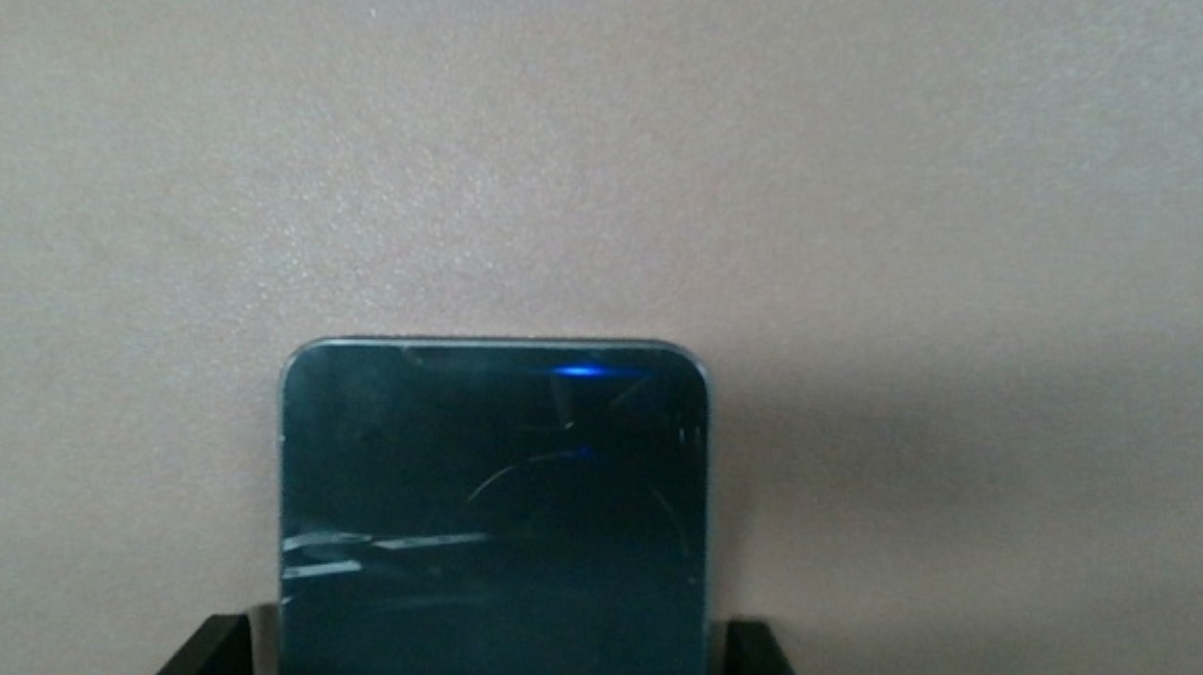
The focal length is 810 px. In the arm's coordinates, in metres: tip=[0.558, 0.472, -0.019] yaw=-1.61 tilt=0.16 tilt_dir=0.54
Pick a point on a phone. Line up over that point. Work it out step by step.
Phone: at (490, 563)
Where the gripper would land: (496, 640)
Gap right in the image ≈ 0.003 m
Gap up in the image ≈ 0.023 m
Image right, in the arm's axes = (cos(yaw), sin(yaw)) = (cos(-1.61), sin(-1.61)) = (-0.039, -0.999)
Image up, in the arm's axes = (-sin(yaw), cos(yaw)) = (0.999, -0.039)
Move = gap right * image right + gap up * image up = 0.003 * (-0.039, -0.999) + 0.023 * (0.999, -0.039) = (0.023, -0.004) m
Target = tip + move = (0.558, 0.472) + (0.023, -0.004) = (0.581, 0.468) m
Distance to move = sqrt(0.023^2 + (-0.004)^2) = 0.023 m
Lined up before moving (within 0.02 m)? 0.023 >= 0.02, so no
